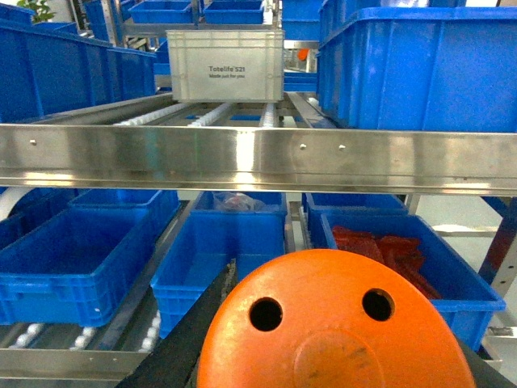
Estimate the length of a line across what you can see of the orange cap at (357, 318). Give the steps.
Real size: about 5.0 cm
Opposite edges: (213, 318), (443, 318)
Size in the image = 443 - 213 = 230 px
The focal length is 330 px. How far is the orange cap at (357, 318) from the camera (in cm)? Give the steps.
Distance = focal length * real size / size in the image = 330 * 5.0 / 230 = 7.2 cm
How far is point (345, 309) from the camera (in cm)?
7.1
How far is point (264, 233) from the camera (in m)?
1.16
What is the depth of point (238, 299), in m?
0.07
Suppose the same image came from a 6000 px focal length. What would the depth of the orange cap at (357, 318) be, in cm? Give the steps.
Distance = focal length * real size / size in the image = 6000 * 5.0 / 230 = 130.4 cm
